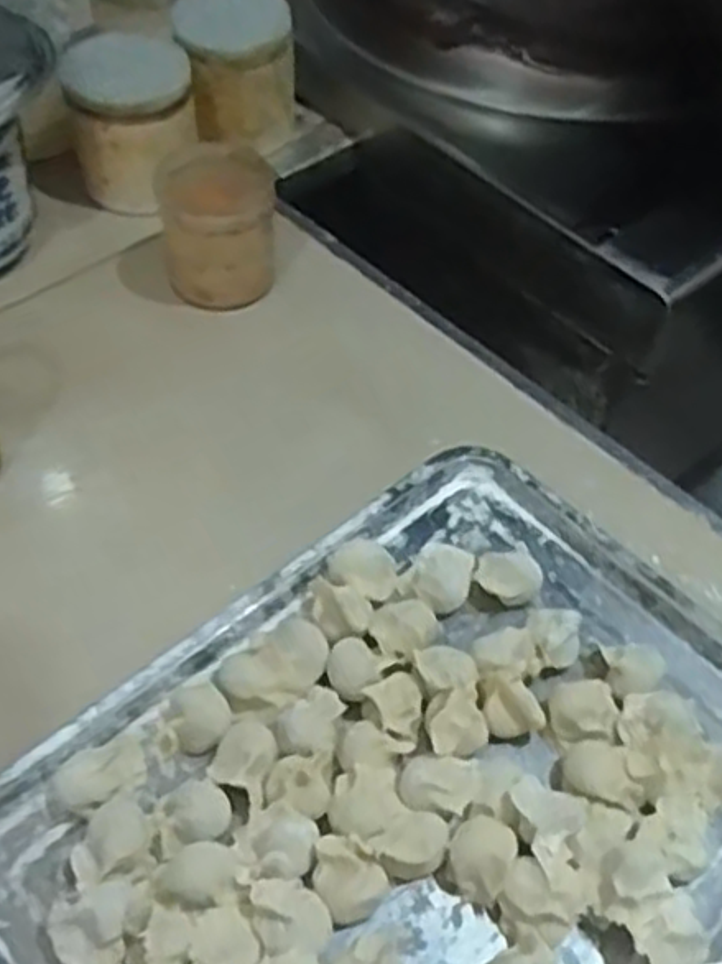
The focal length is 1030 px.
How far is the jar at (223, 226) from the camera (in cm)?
78.3
